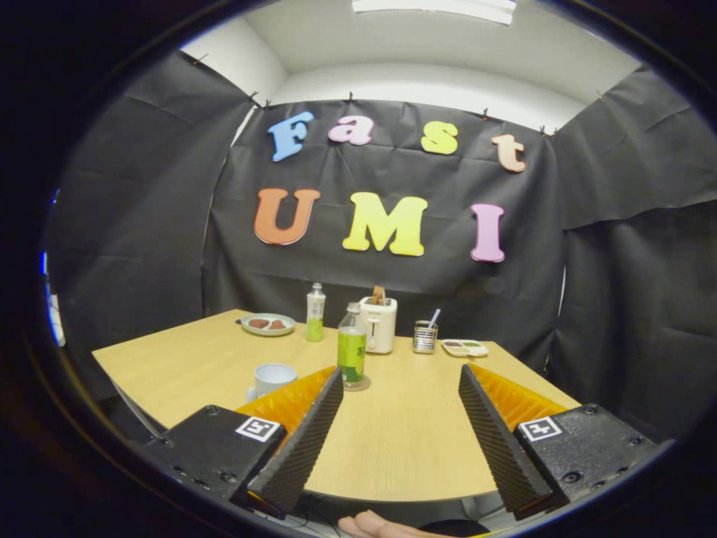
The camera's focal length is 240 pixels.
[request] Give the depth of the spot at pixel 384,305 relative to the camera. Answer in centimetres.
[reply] 78cm
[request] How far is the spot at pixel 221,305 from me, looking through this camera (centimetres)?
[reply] 105cm
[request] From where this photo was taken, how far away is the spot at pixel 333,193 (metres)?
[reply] 1.06m
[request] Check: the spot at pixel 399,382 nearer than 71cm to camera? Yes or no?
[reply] Yes
